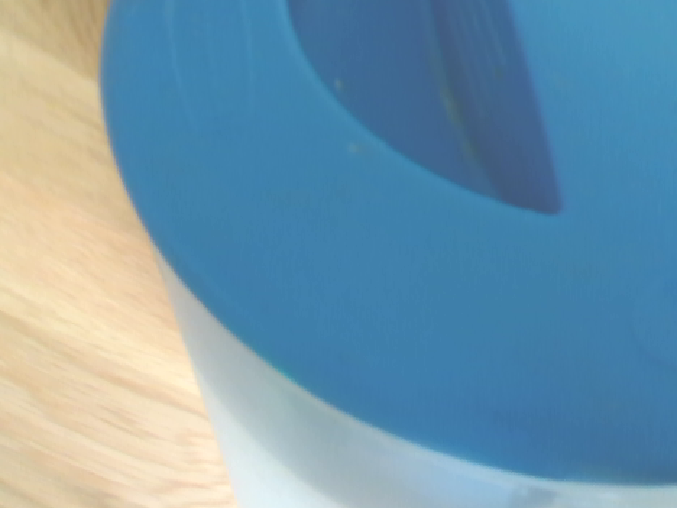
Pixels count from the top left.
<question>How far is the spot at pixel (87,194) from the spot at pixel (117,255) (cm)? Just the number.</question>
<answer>2.9</answer>
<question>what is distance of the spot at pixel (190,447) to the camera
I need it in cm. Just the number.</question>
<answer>39.2</answer>
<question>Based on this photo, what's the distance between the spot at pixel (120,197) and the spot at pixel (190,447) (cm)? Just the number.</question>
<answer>11.4</answer>
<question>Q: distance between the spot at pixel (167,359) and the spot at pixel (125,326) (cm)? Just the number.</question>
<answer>2.3</answer>
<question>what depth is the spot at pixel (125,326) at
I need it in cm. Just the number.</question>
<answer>38.8</answer>
